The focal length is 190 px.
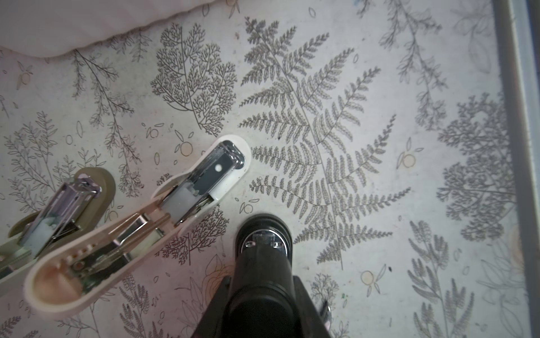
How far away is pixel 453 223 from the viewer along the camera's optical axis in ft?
0.380

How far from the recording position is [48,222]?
120 millimetres

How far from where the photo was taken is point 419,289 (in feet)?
0.390

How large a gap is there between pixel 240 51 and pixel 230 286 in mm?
128

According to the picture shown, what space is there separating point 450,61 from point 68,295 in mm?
216

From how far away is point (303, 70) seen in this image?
121mm

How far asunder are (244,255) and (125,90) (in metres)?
0.136

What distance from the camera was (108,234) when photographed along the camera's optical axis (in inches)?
3.48

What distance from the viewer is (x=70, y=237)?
0.126 m

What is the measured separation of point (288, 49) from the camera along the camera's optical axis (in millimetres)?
122

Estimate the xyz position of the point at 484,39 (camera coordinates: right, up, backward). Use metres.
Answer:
(0.130, 0.075, -0.111)

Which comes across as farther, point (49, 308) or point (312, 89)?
point (312, 89)

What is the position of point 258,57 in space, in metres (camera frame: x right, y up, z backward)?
(-0.003, 0.073, -0.124)

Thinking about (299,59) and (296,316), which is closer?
(296,316)

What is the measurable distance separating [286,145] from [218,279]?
0.097 m

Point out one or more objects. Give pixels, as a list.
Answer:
- stapler (263,243)

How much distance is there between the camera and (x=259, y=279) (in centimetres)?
6.9

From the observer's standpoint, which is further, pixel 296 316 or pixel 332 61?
pixel 332 61
